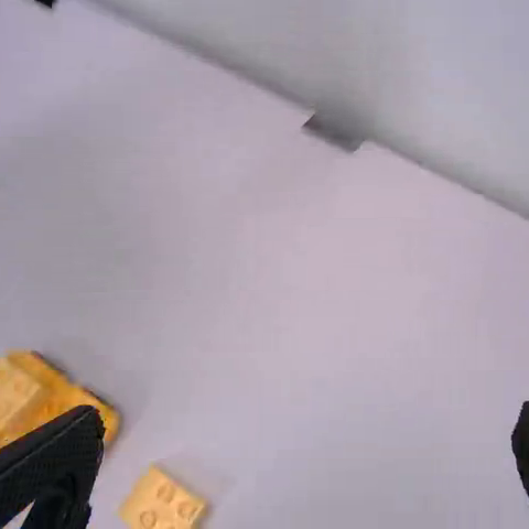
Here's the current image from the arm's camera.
horizontal and vertical fingertip correction for the yellow block at pixel [159, 504]: Left: 9.1 centimeters, then down: 16.6 centimeters.
the yellow block at pixel [159, 504] camera range: 25.7 centimeters.
